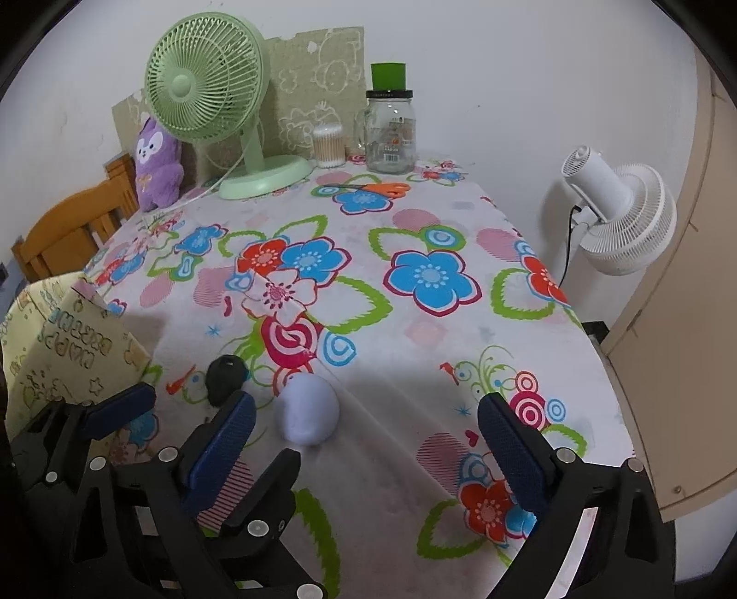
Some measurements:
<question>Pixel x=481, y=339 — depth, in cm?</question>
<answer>Somewhere near 18.7 cm.</answer>
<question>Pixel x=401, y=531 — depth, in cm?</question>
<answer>Somewhere near 10.9 cm.</answer>
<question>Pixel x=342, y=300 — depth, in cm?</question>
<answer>Somewhere near 22.1 cm.</answer>
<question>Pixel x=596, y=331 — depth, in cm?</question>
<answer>Somewhere near 99.2 cm.</answer>
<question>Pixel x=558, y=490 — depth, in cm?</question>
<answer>Somewhere near 5.2 cm.</answer>
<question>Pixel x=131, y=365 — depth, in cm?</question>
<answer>Somewhere near 16.3 cm.</answer>
